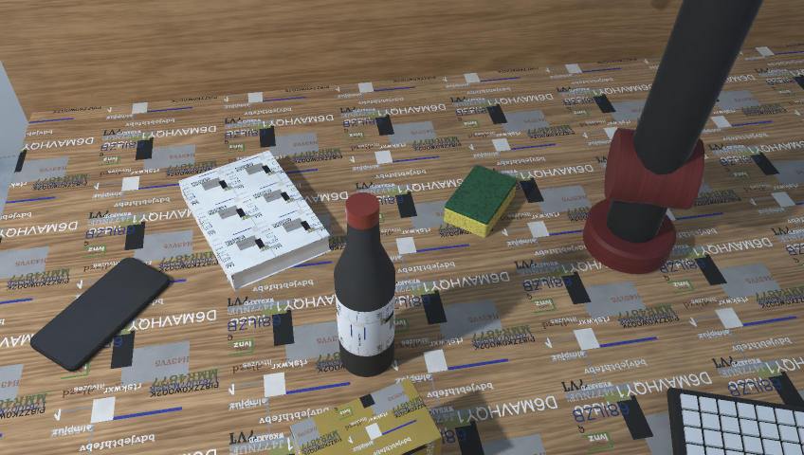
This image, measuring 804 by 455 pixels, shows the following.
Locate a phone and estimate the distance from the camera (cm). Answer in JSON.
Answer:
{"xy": [100, 314], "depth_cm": 80.9}

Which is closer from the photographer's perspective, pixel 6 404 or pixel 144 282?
pixel 6 404

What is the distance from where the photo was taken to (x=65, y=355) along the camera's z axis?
2.525ft

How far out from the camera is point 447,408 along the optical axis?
74.3 cm

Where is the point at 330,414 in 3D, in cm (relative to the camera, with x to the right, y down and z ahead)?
(-6.5, 17.1, 64.9)

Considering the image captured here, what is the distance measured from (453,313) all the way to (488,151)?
304 millimetres

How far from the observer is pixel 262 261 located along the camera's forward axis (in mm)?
842

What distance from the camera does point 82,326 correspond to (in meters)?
0.797

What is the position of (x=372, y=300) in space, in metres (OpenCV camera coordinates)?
(-0.028, 0.070, 0.674)

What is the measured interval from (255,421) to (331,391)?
8.4 centimetres

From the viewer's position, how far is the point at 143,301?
2.699 feet

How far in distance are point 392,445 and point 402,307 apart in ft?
0.746

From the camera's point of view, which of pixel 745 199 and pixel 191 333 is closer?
pixel 191 333

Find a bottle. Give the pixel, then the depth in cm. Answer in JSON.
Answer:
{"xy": [365, 292], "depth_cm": 66.6}

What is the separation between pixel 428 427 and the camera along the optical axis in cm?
64.1

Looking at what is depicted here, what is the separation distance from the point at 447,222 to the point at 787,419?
44.0 cm

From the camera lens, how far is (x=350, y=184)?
0.982 metres

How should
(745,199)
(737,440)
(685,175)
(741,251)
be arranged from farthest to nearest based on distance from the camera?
1. (745,199)
2. (741,251)
3. (685,175)
4. (737,440)

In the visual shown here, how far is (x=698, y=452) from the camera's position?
2.279 ft
